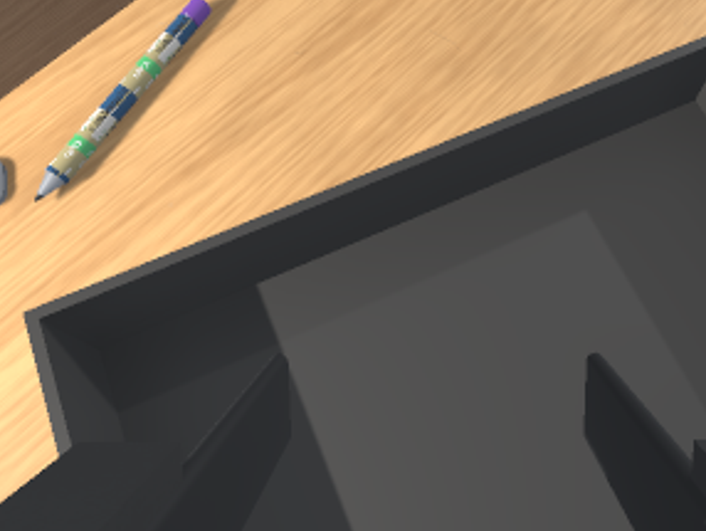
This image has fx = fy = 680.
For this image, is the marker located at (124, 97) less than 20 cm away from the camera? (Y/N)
N
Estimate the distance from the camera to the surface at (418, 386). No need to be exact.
around 28 cm
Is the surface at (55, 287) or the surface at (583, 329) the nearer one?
the surface at (583, 329)
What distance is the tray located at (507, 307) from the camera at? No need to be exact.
around 29 cm
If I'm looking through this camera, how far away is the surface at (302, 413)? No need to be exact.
around 29 cm
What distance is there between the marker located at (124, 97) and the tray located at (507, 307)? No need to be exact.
around 21 cm
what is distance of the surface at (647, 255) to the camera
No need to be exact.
around 29 cm
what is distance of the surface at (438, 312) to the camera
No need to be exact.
around 30 cm
